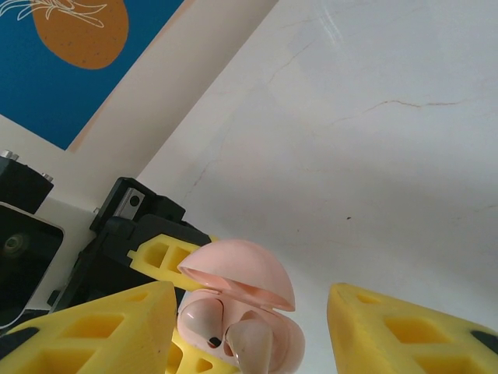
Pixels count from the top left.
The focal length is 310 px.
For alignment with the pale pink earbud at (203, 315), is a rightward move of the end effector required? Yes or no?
no
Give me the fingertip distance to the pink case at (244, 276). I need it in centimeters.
The gap is 0.7 cm.
